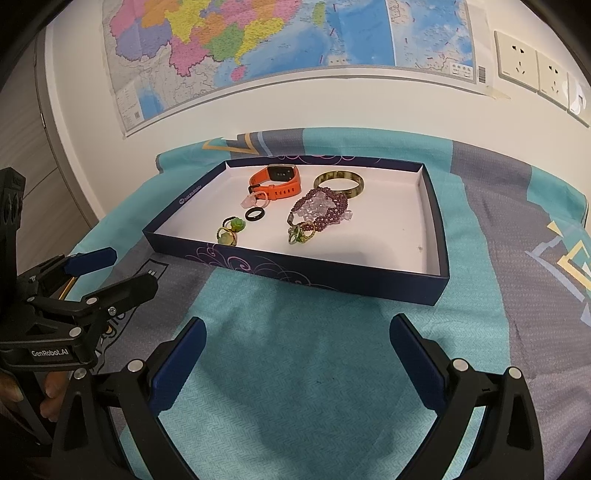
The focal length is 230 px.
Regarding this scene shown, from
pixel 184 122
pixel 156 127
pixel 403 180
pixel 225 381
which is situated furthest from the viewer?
pixel 156 127

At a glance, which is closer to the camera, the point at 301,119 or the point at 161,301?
the point at 161,301

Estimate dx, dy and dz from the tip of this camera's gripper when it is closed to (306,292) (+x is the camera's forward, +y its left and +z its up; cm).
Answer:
(3.8, -0.6, 0.9)

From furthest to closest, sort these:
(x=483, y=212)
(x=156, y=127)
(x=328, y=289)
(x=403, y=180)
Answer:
1. (x=156, y=127)
2. (x=403, y=180)
3. (x=483, y=212)
4. (x=328, y=289)

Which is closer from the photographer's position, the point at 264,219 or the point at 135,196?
the point at 264,219

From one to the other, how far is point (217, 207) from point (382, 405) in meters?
0.277

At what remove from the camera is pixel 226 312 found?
165mm

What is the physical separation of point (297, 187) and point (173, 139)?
45.0cm

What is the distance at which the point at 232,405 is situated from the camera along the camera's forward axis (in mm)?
113

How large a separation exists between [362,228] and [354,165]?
0.111m

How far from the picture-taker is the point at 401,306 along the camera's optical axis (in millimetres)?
143

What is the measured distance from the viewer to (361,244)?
7.57 inches

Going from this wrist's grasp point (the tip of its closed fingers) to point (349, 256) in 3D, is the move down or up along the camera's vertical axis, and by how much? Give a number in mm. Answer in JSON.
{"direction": "up", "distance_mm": 36}

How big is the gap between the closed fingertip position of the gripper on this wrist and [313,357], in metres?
0.028

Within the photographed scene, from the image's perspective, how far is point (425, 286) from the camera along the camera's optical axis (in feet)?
0.416

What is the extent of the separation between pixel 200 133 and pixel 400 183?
44.5 centimetres

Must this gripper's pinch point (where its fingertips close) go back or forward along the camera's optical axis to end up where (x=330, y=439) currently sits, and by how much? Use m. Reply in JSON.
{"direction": "back", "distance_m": 0.037}

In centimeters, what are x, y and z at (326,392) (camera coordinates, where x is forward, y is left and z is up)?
(11.3, -1.7, -7.9)

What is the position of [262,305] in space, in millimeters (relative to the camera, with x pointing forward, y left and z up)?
(165, 26, -37)

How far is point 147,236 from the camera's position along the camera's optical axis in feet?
0.721

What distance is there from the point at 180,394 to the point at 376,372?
5.12 inches

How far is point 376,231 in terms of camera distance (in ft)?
0.659

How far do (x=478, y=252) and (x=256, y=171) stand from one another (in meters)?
0.308

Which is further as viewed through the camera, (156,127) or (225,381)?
(156,127)

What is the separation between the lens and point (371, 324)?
13.9cm

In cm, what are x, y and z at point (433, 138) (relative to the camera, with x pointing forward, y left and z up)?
(27.5, -21.7, 18.5)

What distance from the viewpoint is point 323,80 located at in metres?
0.287
